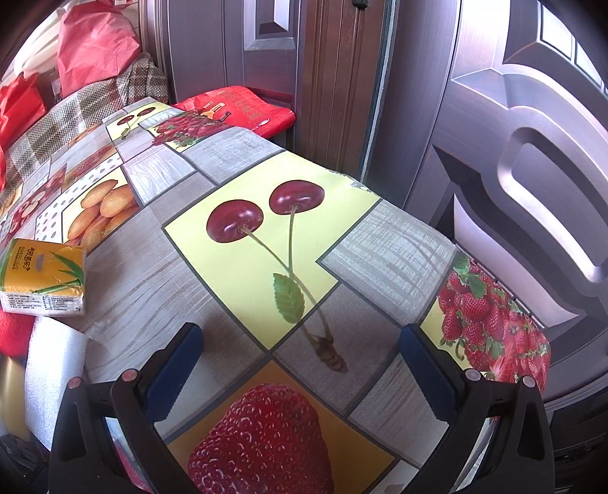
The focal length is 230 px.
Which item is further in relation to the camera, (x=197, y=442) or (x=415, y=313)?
(x=415, y=313)

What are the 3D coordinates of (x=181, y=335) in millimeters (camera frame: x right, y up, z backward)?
(-52, -34, -89)

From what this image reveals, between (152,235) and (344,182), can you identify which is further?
(344,182)

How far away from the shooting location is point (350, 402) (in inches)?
3.57

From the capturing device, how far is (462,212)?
1.112 feet

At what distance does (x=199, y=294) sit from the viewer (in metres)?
0.121

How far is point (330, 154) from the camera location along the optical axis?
322 millimetres

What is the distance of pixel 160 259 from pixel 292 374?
109 mm

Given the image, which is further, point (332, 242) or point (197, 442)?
point (332, 242)

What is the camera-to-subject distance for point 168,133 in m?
0.244

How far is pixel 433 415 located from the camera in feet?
0.270

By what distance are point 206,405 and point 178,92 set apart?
30.25 inches

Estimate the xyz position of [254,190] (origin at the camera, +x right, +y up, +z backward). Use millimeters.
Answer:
(-35, 51, -171)

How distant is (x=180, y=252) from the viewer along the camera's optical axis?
0.138 metres

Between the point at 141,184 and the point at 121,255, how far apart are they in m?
0.086

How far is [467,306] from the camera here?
11.3 centimetres

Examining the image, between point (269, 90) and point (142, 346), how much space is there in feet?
2.045
